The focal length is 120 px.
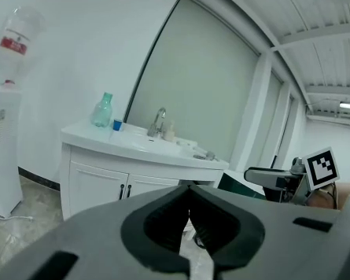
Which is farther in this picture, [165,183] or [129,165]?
[165,183]

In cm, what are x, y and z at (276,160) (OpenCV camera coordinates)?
(251.6, 56.9, 237.2)

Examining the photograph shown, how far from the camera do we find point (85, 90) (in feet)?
2.588

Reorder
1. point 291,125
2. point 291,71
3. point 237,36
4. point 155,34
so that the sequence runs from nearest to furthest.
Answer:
point 155,34 → point 237,36 → point 291,71 → point 291,125

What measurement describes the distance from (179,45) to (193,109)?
0.738 m

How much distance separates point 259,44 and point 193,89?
1.484 m

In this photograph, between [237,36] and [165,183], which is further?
[237,36]

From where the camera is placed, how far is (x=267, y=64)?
4.490ft

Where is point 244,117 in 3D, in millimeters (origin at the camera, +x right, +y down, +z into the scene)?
(1059, -332, 1614)

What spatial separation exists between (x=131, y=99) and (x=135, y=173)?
2.372 feet

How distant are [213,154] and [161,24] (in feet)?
4.111

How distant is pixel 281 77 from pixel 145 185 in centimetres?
304.6

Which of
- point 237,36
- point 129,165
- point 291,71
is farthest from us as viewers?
point 291,71

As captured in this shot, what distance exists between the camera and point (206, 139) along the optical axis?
4.756 feet

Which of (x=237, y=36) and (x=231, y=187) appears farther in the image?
(x=237, y=36)

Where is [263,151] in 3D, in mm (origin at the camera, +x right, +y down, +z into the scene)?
(1824, 292, 2075)

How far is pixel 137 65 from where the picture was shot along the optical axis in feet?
2.825

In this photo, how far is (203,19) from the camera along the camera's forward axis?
1020 mm

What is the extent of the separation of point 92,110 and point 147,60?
0.676 m

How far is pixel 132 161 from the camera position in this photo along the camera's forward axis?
57.2 cm

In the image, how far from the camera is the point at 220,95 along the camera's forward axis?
1370 millimetres

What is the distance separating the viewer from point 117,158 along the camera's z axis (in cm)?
54.1

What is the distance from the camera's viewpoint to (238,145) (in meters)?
1.650
